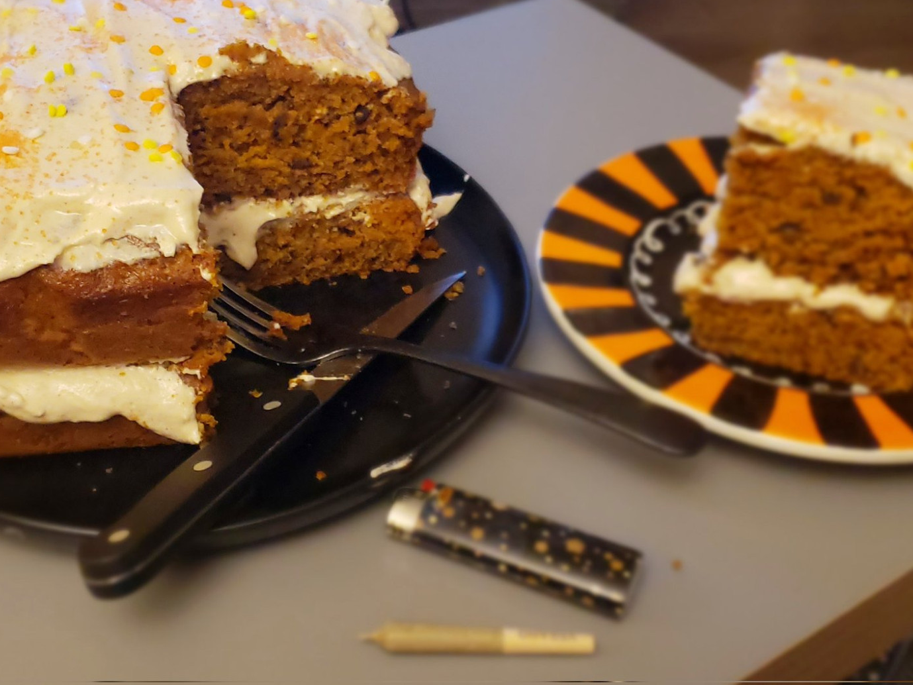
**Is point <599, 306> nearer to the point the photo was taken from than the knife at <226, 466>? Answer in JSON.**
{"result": false}

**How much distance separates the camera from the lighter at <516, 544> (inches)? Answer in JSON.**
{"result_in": 16.7}

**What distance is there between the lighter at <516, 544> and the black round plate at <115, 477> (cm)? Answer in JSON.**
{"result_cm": 14.0}

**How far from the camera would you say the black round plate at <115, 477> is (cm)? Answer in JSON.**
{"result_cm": 44.6}

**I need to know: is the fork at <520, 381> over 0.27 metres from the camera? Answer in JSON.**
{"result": true}

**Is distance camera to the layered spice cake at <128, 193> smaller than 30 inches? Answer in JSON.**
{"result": true}

